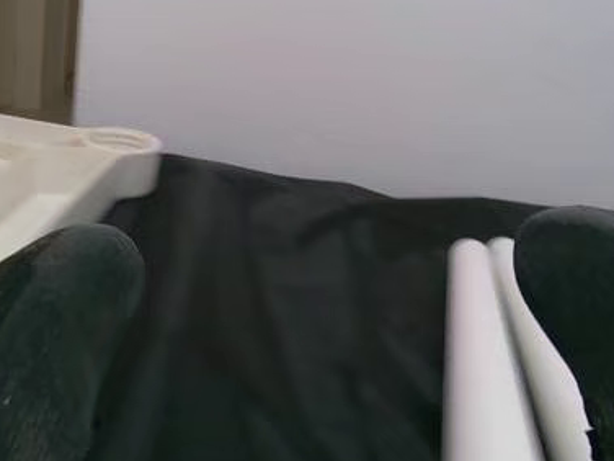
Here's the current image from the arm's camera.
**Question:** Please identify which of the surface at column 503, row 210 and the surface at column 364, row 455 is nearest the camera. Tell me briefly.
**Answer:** The surface at column 364, row 455 is closest.

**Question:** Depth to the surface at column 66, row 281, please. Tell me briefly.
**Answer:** Estimated at 7.8 cm.

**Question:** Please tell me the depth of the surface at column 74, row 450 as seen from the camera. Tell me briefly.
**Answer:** About 7.4 cm from the camera.

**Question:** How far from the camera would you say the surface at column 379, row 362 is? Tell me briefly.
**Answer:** Approximately 31.7 cm.

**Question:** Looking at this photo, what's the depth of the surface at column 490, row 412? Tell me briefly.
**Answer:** It's about 26.7 cm away.

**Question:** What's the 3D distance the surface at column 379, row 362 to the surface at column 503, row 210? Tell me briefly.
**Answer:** They're about 29.2 cm apart.

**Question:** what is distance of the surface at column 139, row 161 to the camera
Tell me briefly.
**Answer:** I'd say 44.8 cm.

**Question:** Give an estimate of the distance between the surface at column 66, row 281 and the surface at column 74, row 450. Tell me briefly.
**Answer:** I'd say 1.9 cm.

